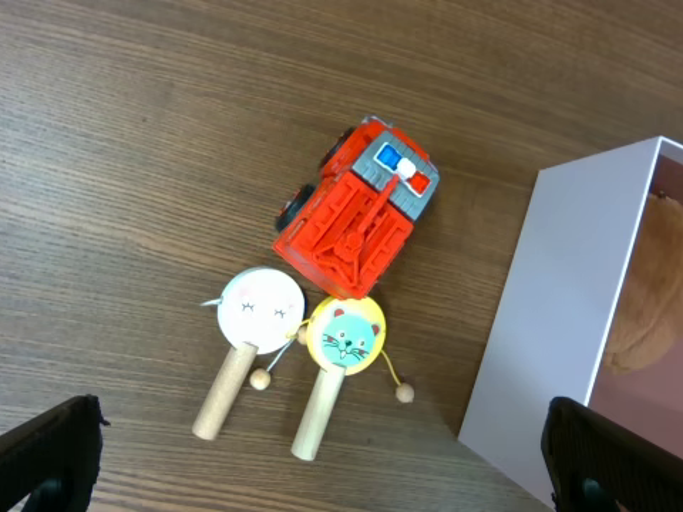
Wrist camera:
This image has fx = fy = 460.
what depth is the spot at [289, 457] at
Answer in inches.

Roughly 10.9 in.

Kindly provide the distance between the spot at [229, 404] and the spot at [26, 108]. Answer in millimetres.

Roughly 198 mm.

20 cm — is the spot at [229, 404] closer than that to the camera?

No.

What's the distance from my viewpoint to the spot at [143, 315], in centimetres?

Roughly 25.7 cm.

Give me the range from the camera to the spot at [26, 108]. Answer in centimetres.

Roughly 24.4 cm.

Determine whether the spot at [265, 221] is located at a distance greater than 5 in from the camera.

Yes.

